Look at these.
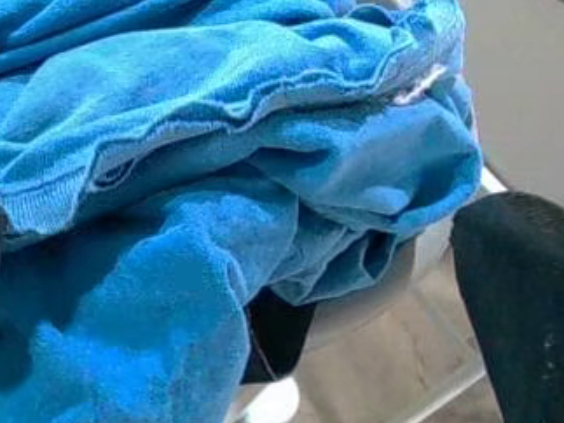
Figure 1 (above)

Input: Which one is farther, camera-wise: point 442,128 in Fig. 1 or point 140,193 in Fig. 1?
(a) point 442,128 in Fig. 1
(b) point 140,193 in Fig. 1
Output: (a)
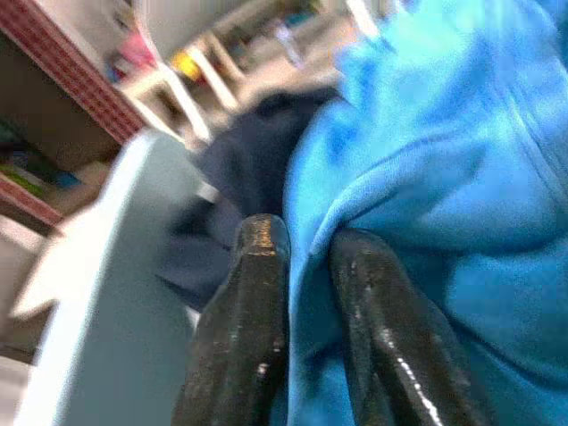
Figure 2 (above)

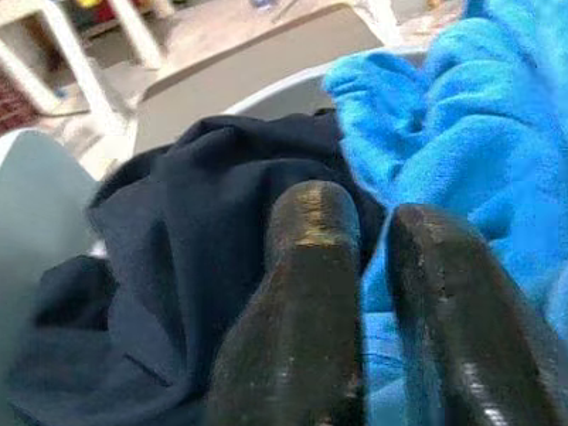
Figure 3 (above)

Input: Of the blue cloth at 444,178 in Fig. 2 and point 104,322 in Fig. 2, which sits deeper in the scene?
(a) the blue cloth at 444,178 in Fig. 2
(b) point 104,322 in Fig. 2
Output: (b)
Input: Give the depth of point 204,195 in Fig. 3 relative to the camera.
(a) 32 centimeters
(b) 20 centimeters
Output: (b)
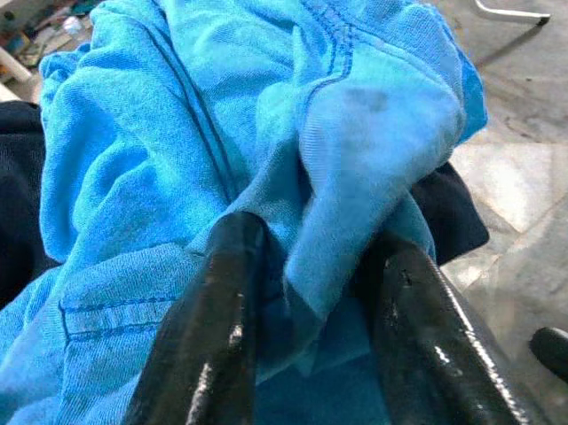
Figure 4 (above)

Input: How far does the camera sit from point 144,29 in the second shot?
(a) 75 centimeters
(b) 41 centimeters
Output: (a)
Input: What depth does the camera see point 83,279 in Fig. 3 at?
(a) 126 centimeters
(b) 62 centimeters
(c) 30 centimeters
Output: (c)
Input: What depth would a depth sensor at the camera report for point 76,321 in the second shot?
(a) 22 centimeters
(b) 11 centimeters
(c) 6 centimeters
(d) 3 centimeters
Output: (a)
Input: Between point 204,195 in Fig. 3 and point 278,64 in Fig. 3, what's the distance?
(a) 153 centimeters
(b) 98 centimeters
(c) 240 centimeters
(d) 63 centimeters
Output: (d)
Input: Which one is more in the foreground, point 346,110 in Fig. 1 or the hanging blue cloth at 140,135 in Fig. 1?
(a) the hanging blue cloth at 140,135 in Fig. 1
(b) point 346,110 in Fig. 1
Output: (a)
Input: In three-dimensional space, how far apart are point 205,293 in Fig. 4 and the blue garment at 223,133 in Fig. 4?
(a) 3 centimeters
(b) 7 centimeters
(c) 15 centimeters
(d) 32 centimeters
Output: (b)
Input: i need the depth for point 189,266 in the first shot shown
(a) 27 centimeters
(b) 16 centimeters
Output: (b)
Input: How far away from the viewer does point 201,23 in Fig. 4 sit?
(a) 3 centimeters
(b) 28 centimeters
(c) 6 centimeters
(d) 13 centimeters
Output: (d)
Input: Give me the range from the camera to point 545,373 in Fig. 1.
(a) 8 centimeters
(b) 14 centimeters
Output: (a)
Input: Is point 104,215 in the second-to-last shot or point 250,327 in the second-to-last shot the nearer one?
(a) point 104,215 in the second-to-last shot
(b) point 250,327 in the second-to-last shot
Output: (b)
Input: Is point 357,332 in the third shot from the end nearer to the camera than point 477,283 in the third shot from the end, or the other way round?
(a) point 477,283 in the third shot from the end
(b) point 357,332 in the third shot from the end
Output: (b)
